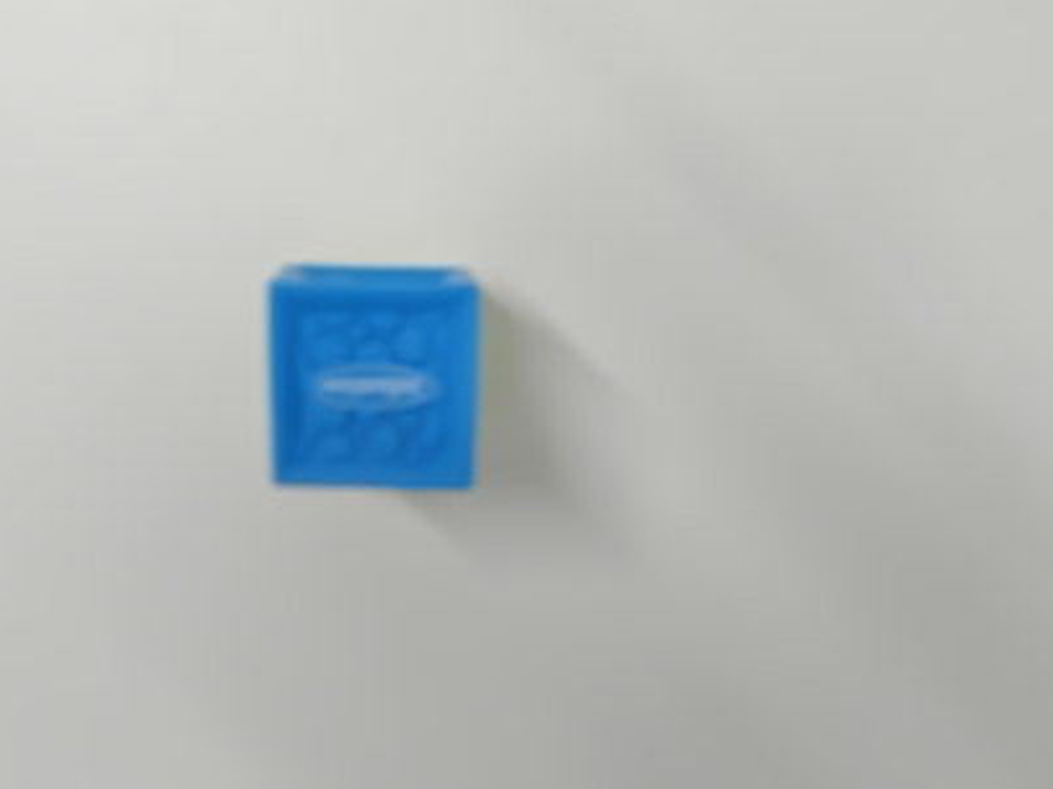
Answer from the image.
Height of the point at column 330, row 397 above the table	10cm
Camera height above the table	44cm
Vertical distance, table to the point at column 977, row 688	0cm
